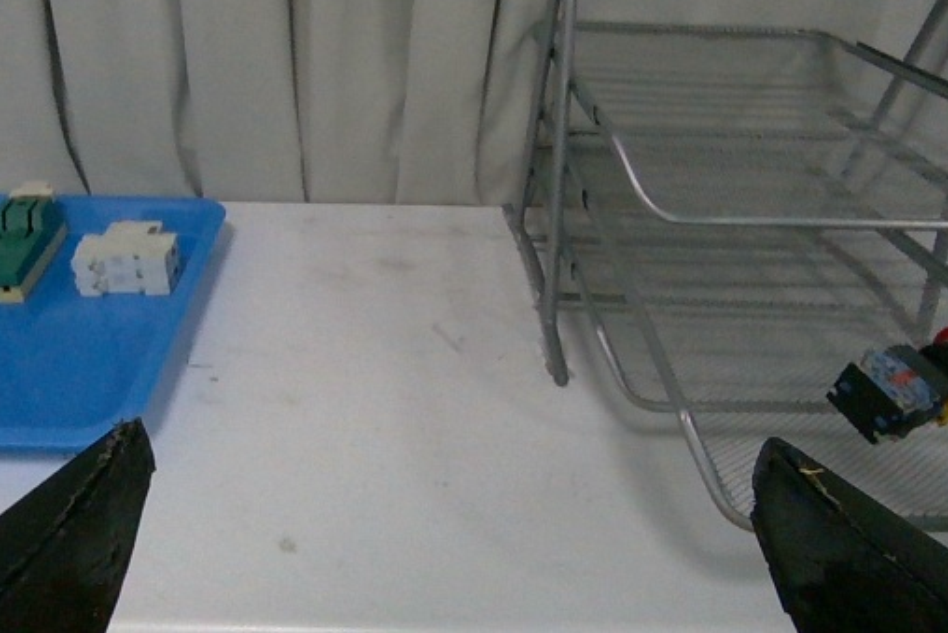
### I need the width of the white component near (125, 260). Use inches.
3.1 inches

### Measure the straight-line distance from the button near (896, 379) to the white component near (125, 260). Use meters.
0.496 meters

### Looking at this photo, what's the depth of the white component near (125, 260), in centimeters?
57.8 centimeters

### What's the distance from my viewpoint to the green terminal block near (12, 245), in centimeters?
60.4 centimeters

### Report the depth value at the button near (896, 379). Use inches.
12.8 inches

